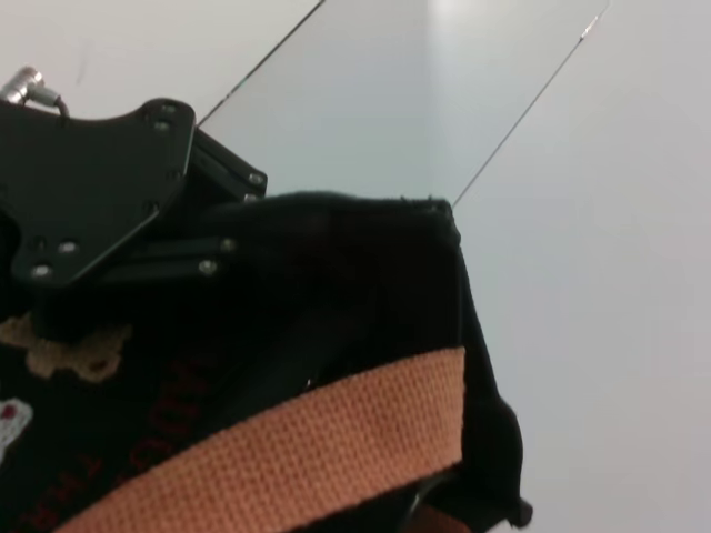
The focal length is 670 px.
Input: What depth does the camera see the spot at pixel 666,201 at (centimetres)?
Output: Its depth is about 70.1 centimeters.
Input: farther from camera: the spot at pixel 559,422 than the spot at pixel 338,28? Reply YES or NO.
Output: NO
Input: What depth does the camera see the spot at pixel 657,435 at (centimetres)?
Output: Estimated at 57.5 centimeters.
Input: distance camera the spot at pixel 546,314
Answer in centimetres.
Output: About 65.7 centimeters.
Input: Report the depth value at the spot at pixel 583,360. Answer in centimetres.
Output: Roughly 62.4 centimeters from the viewpoint.
